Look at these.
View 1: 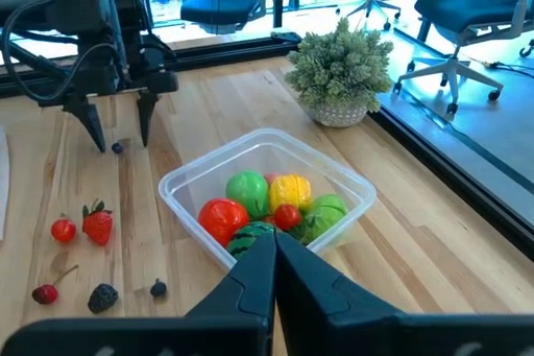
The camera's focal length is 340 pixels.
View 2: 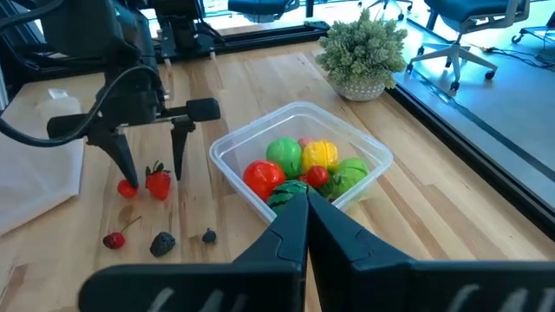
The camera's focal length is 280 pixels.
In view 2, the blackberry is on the left.
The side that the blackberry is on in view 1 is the left.
